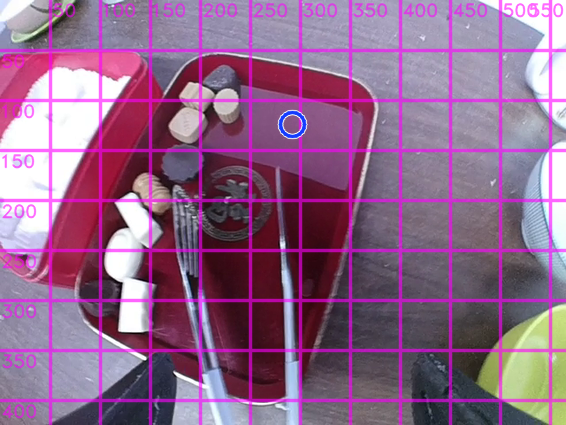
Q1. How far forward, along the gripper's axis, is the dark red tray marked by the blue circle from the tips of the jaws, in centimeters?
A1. 17.3 centimetres

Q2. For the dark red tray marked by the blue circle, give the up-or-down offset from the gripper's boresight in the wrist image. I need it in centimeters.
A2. Up 5.7 centimetres

